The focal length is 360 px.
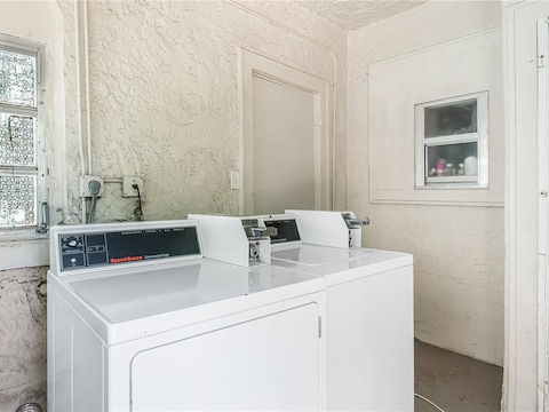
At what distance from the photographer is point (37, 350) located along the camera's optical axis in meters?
1.52

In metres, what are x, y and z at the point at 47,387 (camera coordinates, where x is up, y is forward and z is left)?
(-0.77, 1.47, 0.97)

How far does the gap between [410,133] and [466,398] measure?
1816mm

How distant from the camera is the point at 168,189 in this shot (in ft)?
6.52

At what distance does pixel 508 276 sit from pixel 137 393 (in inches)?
75.5

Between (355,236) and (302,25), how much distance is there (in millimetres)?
1778

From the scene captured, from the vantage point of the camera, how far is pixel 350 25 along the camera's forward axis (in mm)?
3114

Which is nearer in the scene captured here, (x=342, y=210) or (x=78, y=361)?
(x=78, y=361)

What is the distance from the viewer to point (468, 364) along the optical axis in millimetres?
2588

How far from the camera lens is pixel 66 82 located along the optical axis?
159cm

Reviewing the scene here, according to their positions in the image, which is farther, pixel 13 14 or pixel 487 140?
pixel 487 140

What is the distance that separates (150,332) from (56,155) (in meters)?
1.18

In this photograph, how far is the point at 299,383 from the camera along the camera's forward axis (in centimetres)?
117

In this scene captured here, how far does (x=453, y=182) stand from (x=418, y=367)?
1.32 m

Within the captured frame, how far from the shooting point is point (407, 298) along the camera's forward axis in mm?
1650

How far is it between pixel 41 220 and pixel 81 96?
0.60m

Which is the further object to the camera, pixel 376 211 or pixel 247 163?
pixel 376 211

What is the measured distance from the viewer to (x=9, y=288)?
4.74ft

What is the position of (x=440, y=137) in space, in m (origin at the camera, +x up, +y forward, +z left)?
(0.50, 2.75, -1.21)

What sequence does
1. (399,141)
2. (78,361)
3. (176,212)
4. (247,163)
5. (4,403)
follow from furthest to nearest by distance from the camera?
(399,141) → (247,163) → (176,212) → (4,403) → (78,361)

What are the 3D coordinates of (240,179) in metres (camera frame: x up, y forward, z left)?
(0.17, 2.32, 0.22)

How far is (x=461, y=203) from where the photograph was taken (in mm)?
2641

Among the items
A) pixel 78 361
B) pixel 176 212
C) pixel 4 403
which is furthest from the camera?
pixel 176 212
